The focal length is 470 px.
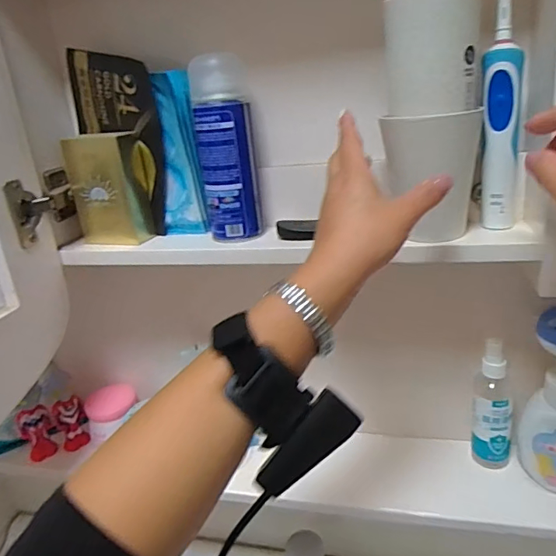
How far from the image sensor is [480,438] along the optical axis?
493mm

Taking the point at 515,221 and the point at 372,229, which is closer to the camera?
the point at 372,229

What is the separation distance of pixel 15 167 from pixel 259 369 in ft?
1.015

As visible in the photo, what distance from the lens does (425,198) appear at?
0.304 m

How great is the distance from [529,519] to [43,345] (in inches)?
19.79

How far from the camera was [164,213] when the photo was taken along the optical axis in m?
0.482

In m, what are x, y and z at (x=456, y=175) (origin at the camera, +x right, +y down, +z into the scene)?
(0.144, -0.084, 0.367)

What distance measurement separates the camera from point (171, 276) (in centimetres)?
71.4

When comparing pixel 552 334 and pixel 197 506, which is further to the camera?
pixel 552 334

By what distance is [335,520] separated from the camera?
2.313 feet

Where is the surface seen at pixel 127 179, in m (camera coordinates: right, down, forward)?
(-0.147, -0.099, 0.463)

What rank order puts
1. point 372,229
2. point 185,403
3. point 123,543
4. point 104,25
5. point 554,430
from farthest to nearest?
1. point 104,25
2. point 554,430
3. point 372,229
4. point 185,403
5. point 123,543

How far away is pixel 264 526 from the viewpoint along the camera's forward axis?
67.6 cm

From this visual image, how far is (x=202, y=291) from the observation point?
2.461 feet

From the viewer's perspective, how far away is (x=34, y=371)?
17.85 inches

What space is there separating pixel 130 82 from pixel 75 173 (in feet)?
0.354

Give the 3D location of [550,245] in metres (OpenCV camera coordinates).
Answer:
(0.211, -0.026, 0.355)

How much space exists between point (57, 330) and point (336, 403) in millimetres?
313

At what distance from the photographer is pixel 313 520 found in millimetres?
698

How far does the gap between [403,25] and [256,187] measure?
0.603 ft

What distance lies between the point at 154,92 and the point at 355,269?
26.2cm

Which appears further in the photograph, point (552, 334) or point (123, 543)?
point (552, 334)

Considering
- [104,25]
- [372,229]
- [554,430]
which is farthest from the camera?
[104,25]
